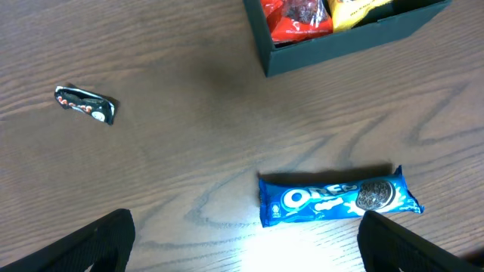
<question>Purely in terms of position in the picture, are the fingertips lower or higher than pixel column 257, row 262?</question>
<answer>Higher</answer>
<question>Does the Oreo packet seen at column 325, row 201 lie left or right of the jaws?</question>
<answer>Right</answer>
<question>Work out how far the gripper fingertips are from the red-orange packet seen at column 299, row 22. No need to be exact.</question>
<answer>Roughly 0.26m</answer>
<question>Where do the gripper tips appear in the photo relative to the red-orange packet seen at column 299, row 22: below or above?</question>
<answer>Below</answer>
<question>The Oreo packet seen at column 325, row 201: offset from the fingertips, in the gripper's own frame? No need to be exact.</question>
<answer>0.09m to the right; 0.11m down; 0.14m forward</answer>
